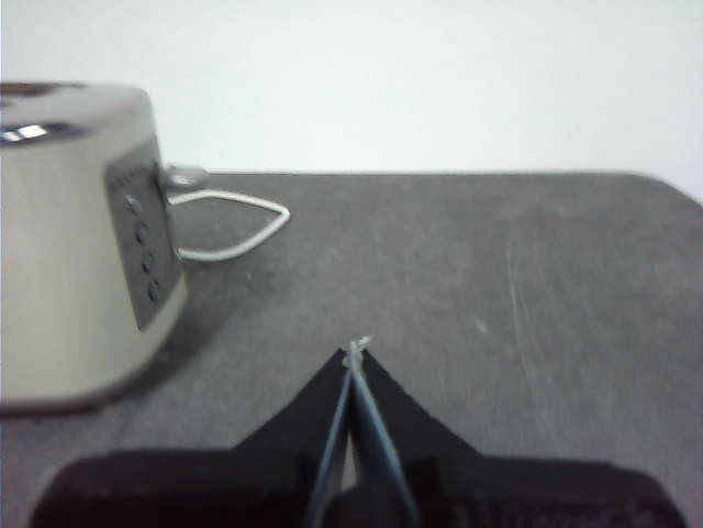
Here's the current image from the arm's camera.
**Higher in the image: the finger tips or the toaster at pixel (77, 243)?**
the toaster at pixel (77, 243)

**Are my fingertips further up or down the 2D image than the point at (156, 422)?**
up

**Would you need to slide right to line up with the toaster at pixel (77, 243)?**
no

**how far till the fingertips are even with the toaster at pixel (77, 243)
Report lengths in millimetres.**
approximately 133 millimetres

